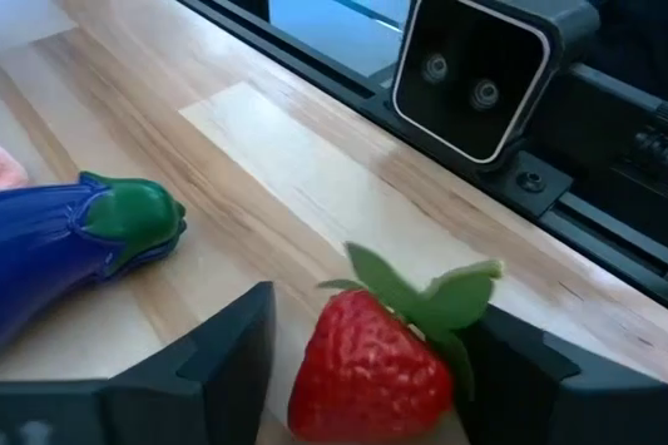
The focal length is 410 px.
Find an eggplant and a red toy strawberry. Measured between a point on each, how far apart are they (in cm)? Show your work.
Eggplant: pixel (11, 246), depth ≈ 9.5 cm
Red toy strawberry: pixel (374, 384), depth ≈ 8.2 cm
Difference in the image plane ≈ 8.8 cm
Depth difference = 9.5 − 8.2 = 1.3 cm
Straight-line distance = √(difference in the image plane² + depth difference²) = √(8.8² + 1.3²) = 8.9 cm
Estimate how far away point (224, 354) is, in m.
0.067
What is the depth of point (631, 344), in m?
0.111
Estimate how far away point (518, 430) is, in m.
0.067
